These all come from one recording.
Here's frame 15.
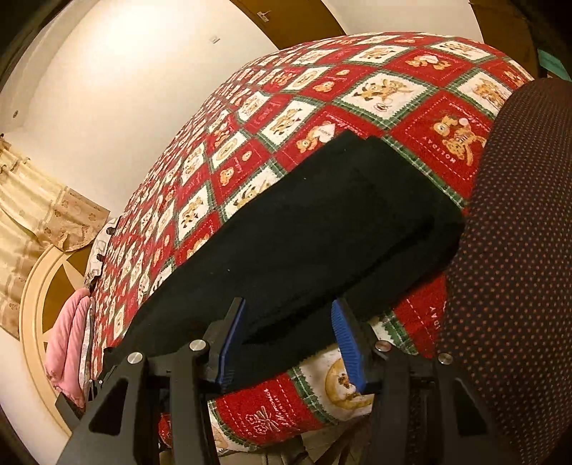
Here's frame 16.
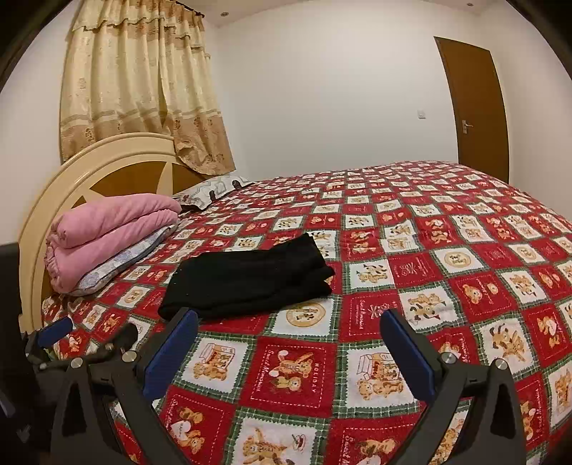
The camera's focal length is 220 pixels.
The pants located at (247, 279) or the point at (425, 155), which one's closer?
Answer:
the pants located at (247, 279)
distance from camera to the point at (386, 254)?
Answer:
roughly 15.3 inches
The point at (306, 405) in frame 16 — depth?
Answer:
roughly 6.7 inches
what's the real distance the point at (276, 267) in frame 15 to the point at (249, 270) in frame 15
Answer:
roughly 1.1 inches
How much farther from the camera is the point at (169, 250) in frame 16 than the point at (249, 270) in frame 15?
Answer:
17.6 inches
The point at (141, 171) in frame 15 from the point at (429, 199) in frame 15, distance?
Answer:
roughly 101.3 inches
